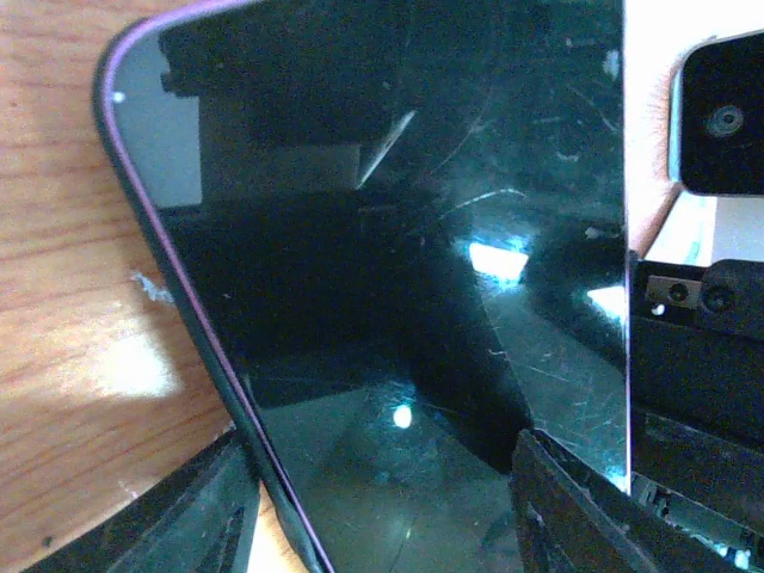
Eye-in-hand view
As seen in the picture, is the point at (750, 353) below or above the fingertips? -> The point at (750, 353) appears above the fingertips in the picture.
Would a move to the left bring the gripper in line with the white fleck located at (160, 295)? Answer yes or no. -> Yes
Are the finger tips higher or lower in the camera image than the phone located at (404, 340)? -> In the camera image, the finger tips appear lower than the phone located at (404, 340).
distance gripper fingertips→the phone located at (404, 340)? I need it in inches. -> About 1 in from the phone located at (404, 340).
